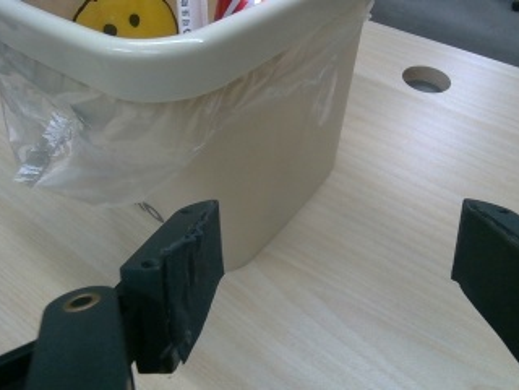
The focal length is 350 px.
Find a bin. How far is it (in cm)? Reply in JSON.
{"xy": [169, 122], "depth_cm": 11.8}
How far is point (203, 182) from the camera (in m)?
0.154
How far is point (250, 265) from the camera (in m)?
0.225
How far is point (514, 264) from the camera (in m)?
0.074
